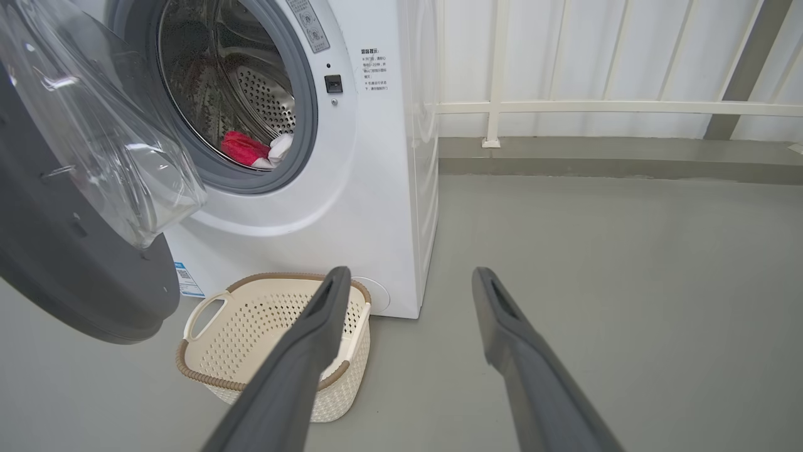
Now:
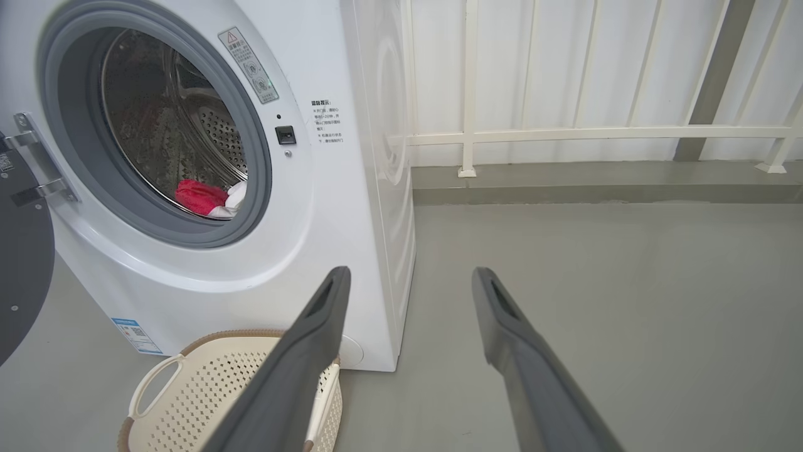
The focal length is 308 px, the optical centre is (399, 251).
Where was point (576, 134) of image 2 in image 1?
[606, 106]
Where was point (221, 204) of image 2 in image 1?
[263, 156]
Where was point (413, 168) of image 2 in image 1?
[438, 136]
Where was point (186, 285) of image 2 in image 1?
[231, 229]
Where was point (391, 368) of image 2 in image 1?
[415, 315]
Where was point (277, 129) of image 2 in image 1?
[326, 78]
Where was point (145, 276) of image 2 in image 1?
[194, 220]
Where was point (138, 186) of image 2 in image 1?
[189, 136]
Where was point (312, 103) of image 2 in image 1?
[362, 51]
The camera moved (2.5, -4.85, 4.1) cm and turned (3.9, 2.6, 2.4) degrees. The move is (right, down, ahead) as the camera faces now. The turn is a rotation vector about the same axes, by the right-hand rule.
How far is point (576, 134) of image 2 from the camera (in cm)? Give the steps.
Match in image 1: (606, 106)
Lens distortion: small
With the camera's turn undone = (606, 106) rotated by (-3.9, -2.6, -2.4) degrees = (575, 127)
Disparity in y = 127 - 134 = -7 px, too small to triangulate
Depth by eye ≈ 118.7 cm
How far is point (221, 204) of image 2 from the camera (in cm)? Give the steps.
Match in image 1: (263, 156)
Lens distortion: small
With the camera's turn undone = (263, 156) rotated by (-3.9, -2.6, -2.4) degrees = (245, 183)
Disparity in x = 245 - 221 = 24 px
Pixels from centre = 245 - 399 = -154 px
Depth = (focal length * move right - pixels from centre * move ahead) / disparity = (308 * 2.5 - (-154) * 4.1) / 24 = (770 - (-631.4)) / 24 = 1401.4 / 24 = 58.4 cm
